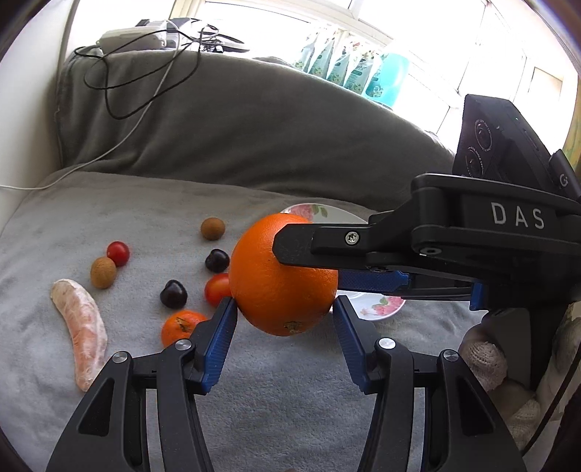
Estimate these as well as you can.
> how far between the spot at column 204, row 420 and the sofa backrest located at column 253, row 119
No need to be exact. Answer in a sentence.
The spot at column 204, row 420 and the sofa backrest located at column 253, row 119 are 358 mm apart.
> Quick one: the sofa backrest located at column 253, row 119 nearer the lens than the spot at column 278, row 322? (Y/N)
N
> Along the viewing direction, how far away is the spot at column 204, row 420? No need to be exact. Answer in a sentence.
From the lens, the spot at column 204, row 420 is about 110 mm away.
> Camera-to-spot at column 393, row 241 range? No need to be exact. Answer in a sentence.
In this image, the depth of the spot at column 393, row 241 is roughly 66 mm.
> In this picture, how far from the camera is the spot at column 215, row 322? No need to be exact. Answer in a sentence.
The spot at column 215, row 322 has a depth from the camera of 89 mm.
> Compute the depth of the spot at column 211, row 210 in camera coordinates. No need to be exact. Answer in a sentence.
The spot at column 211, row 210 sits 277 mm from the camera.
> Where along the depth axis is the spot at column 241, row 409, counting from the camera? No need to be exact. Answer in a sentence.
Measured from the camera, the spot at column 241, row 409 is 125 mm away.
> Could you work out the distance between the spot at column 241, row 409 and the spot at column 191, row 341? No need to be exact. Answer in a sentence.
The 3D distance between the spot at column 241, row 409 and the spot at column 191, row 341 comes to 99 mm.
